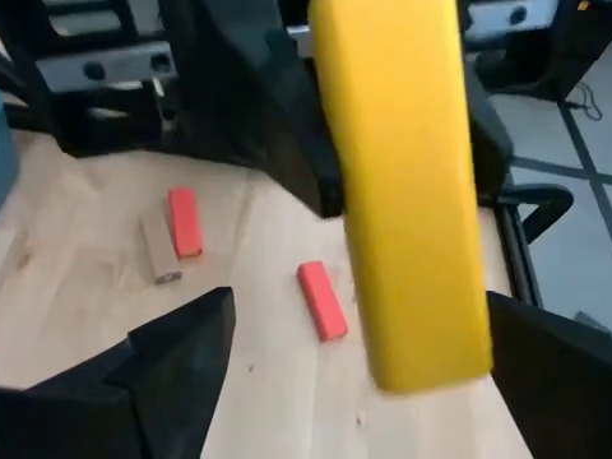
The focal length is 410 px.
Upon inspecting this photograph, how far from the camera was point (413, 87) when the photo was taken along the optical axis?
74 mm

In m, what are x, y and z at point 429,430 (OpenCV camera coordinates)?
(0.106, 0.173, 0.352)

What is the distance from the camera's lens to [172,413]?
0.071 m

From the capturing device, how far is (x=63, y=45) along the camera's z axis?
0.432 feet

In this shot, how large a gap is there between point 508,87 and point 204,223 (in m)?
0.328

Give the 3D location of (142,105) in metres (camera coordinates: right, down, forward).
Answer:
(-0.061, -0.046, 0.155)

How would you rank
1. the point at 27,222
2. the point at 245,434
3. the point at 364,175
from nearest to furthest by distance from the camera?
1. the point at 364,175
2. the point at 245,434
3. the point at 27,222

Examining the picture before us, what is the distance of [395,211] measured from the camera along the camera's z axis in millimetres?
77

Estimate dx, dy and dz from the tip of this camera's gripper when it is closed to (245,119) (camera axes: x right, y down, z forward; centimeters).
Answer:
(-2.9, -4.9, 0.2)

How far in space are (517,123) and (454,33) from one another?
2266mm

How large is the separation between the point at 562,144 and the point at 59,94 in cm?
233.1

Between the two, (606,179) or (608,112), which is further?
(608,112)

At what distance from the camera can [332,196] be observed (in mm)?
78

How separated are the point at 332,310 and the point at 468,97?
317mm

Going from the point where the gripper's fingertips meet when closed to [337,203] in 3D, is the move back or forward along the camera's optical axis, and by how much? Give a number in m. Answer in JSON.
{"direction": "back", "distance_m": 0.030}

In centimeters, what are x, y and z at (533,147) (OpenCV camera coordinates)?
(109.0, -39.4, 195.2)

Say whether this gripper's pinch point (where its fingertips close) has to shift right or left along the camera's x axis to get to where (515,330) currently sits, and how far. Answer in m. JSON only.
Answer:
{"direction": "right", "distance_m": 0.032}

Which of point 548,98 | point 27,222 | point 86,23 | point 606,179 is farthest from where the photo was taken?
point 548,98

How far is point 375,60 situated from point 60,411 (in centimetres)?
6.9

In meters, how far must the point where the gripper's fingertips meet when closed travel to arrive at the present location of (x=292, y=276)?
0.308

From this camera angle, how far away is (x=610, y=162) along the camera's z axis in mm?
1966

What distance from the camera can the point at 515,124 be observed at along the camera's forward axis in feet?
6.642

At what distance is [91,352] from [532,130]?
2.202 m

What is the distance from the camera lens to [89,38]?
0.434 feet

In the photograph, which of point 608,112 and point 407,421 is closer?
point 407,421

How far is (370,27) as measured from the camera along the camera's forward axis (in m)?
0.072

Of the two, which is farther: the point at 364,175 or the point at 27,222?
the point at 27,222
